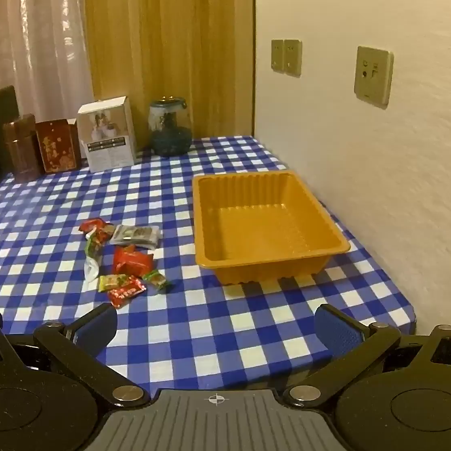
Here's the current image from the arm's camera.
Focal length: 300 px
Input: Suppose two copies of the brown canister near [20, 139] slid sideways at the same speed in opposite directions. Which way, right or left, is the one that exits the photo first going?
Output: left
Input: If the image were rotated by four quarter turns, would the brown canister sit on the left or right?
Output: left
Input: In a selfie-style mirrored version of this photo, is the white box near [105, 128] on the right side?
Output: yes
